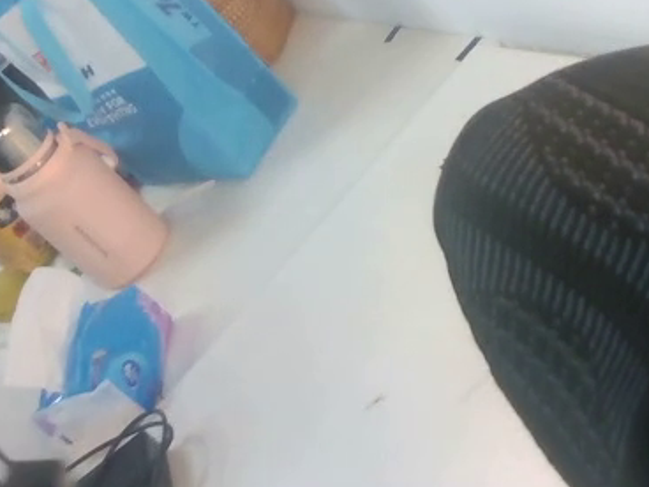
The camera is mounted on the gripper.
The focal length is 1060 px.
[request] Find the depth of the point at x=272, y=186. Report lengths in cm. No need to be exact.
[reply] 112 cm.
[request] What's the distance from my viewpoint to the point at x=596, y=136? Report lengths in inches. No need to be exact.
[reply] 6 in.
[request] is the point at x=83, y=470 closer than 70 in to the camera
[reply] Yes.
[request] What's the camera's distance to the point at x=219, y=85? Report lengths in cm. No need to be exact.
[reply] 114 cm.
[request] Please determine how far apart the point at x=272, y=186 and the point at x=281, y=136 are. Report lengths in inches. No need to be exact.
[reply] 4 in.
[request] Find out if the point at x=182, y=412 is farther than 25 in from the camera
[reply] Yes.
